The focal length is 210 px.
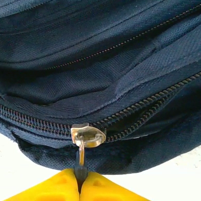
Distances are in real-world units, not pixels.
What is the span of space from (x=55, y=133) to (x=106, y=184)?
0.106ft

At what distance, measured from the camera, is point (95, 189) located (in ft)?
0.241

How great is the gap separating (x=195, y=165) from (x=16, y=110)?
135mm

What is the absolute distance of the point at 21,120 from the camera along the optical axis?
0.097 m

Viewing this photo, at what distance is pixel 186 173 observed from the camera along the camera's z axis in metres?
0.159

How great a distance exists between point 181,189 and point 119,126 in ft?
0.311

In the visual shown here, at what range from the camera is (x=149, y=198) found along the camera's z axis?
6.33 inches

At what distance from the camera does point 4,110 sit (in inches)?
3.94

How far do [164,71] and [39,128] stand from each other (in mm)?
61

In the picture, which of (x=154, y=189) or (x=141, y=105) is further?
(x=154, y=189)

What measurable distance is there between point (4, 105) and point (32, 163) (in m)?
0.095

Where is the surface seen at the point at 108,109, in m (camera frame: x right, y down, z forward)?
(0.003, 0.004, 0.094)

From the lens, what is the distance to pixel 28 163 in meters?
0.179

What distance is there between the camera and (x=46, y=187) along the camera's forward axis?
0.239ft

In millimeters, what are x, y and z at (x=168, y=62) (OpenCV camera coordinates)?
(27, -15, 87)

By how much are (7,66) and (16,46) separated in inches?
0.56

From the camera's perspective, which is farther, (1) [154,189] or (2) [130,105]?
(1) [154,189]

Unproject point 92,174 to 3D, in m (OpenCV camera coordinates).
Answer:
(-0.003, 0.032, 0.086)

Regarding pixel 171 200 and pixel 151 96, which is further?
pixel 171 200

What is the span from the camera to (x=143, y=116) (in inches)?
3.89

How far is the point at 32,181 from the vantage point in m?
0.177
